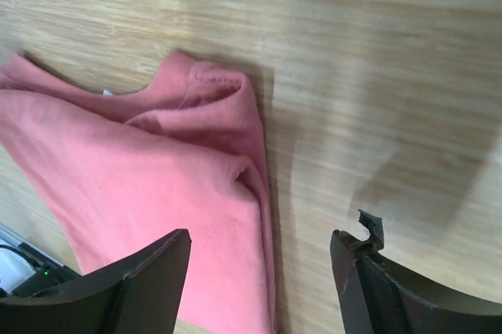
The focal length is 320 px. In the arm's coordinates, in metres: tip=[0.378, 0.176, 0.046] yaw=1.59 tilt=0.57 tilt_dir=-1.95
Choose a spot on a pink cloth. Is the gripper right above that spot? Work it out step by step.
Pink cloth: pixel (130, 168)
Going straight down, the gripper lands at: (291, 197)
Error right in the picture ~ -0.083 m
Error up in the picture ~ 0.010 m
Picture right, in the arm's axes = (cos(yaw), sin(yaw)) = (cos(1.59), sin(1.59)) = (-0.019, 1.000)
Picture up, in the arm's axes = (-sin(yaw), cos(yaw)) = (-1.000, -0.019)
Move = error right * picture right + error up * picture up = -0.083 * (-0.019, 1.000) + 0.010 * (-1.000, -0.019) = (-0.008, -0.083) m
New position = tip + move = (0.378, 0.176) + (-0.008, -0.083) = (0.370, 0.093) m
Distance to move = sqrt((-0.008)**2 + (-0.083)**2) = 0.083 m
Lined up (within 0.02 m)? 0.083 >= 0.02, so no
